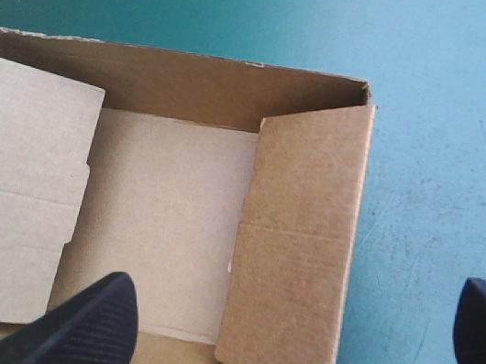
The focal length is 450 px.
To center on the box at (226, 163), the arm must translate left.
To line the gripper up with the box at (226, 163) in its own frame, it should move 0.06 meters to the left and 0.04 meters down.
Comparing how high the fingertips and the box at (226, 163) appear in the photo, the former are lower.
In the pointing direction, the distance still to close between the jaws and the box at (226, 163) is 0.26 meters.
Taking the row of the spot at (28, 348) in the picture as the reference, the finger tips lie above it.
